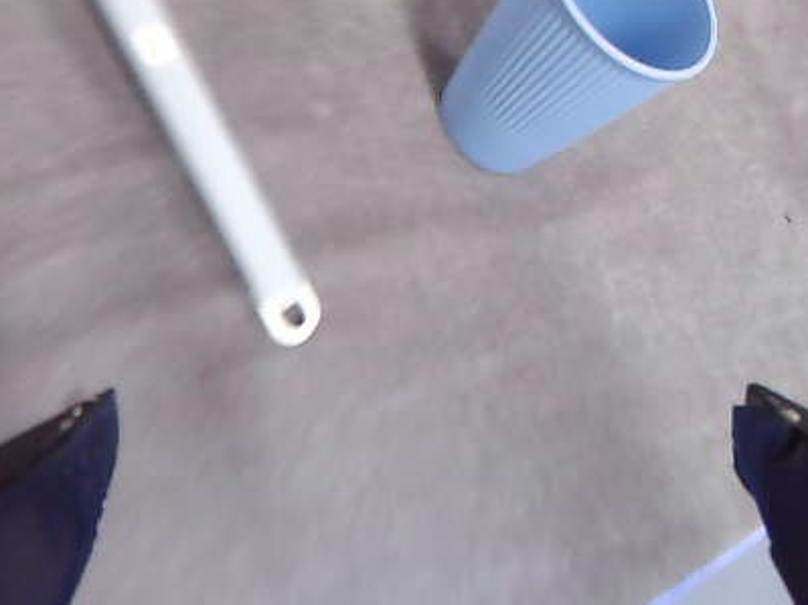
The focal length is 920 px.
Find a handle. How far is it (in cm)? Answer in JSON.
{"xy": [286, 302], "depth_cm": 34.6}
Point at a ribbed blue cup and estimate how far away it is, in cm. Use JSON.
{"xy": [588, 71], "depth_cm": 34.5}
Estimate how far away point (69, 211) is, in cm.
32.6
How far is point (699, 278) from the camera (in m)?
0.468
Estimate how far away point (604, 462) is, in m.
0.392
